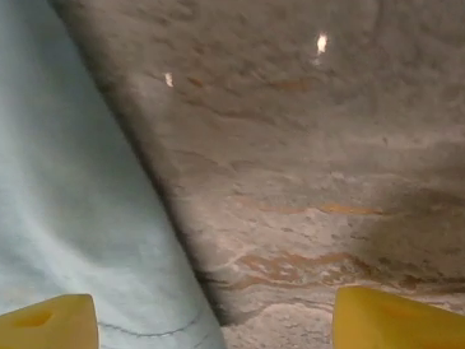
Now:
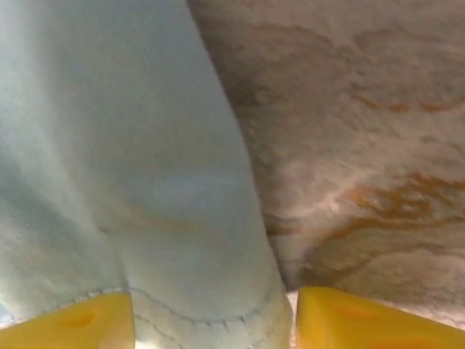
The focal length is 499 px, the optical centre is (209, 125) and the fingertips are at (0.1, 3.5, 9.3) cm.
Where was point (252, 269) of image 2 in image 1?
[181, 300]
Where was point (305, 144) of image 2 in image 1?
[209, 224]
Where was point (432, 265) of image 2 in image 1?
[308, 315]
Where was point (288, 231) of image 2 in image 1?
[206, 280]
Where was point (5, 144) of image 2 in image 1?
out of view
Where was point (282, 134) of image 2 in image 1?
[193, 216]
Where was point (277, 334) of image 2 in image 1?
[204, 345]
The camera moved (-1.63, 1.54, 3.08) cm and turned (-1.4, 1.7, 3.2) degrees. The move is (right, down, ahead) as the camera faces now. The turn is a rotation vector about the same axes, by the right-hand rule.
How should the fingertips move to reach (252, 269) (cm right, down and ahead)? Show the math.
Match in image 1: (181, 300)
Lens distortion: small
With the camera's turn undone = (181, 300) rotated by (1.4, -1.7, -3.2) degrees = (176, 288)
Shift in x = 176 - 252 = -76 px
Pixels from centre = 176 - 209 = -33 px
Depth = (focal length * move right - pixels from centre * move ahead) / shift = (499 * (-1.63) - (-33) * 3.08) / (-76) = (-813.37 - (-101.64)) / (-76) = -711.73 / (-76) = 9.4 cm
Right of the camera = (x - centre x) * depth / focal length = (252 - 209) * 9.4 / 499 = 0.8 cm
Down from the camera = (y - centre y) * depth / focal length = (269 - 125) * 9.4 / 499 = 2.7 cm
From the fingertips = (right, down, depth) - fingertips = (0.8, 2.7, 9.4) - (0.1, 3.5, 9.3) = (0.7, -0.8, 0.1) cm
Between the fingers? yes
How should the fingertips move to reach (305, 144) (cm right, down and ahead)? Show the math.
Match in image 1: (209, 224)
Lens distortion: small
With the camera's turn undone = (209, 224) rotated by (1.4, -1.7, -3.2) degrees = (199, 212)
Shift in x = 199 - 305 = -106 px
Pixels from centre = 199 - 209 = -10 px
Depth = (focal length * move right - pixels from centre * move ahead) / shift = (499 * (-1.63) - (-10) * 3.08) / (-106) = (-813.37 - (-30.8)) / (-106) = -782.57 / (-106) = 7.4 cm
Right of the camera = (x - centre x) * depth / focal length = (305 - 209) * 7.4 / 499 = 1.4 cm
Down from the camera = (y - centre y) * depth / focal length = (144 - 125) * 7.4 / 499 = 0.3 cm
From the fingertips = (right, down, depth) - fingertips = (1.4, 0.3, 7.4) - (0.1, 3.5, 9.3) = (1.3, -3.2, -1.9) cm
Between the fingers? no
